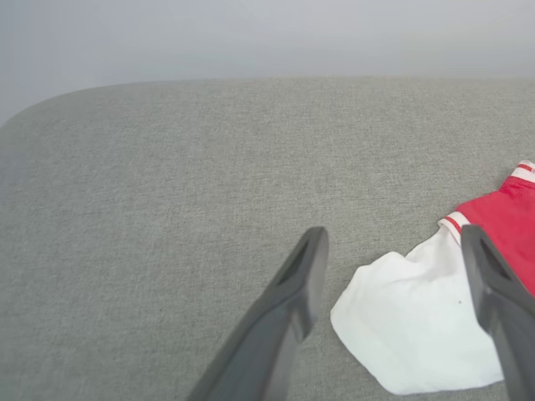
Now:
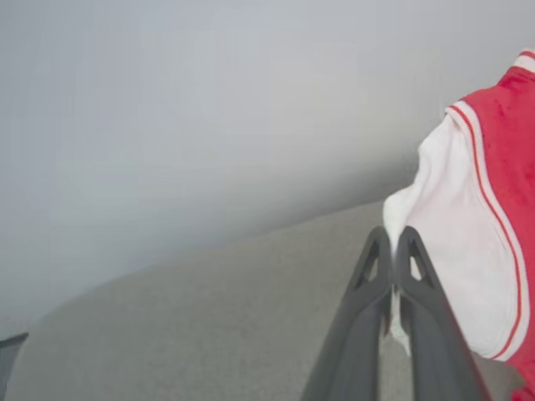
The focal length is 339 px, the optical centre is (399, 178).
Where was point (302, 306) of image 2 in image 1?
[327, 122]
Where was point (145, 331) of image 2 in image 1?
[155, 122]
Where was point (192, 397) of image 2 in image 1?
[197, 178]
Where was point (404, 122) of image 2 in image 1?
[443, 10]
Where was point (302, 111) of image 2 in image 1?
out of view
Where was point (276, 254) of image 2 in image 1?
[303, 82]
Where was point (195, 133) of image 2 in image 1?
out of view
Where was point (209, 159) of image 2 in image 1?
[242, 7]
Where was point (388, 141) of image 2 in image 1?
[423, 32]
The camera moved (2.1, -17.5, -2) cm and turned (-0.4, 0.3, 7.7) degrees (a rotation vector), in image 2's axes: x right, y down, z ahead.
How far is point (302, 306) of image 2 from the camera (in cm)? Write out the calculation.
In image 1: (327, 122)
Lens distortion: small
With the camera's turn undone = (327, 122) rotated by (0.4, -0.3, -7.7) degrees = (318, 130)
Disparity in y = 130 - 306 = -176 px
Pixels from centre = 130 - 178 = -48 px
Depth = (focal length · move down - pixels from centre · move ahead) / disparity = (339 · (-17.5) - (-48) · (-2)) / (-176) = (-5932.5 - 96) / (-176) = -6028.5 / (-176) = 34.3 cm
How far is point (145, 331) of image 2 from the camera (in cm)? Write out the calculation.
In image 1: (155, 122)
Lens distortion: too large to triangulate
Depth by eye ≈ 32.5 cm
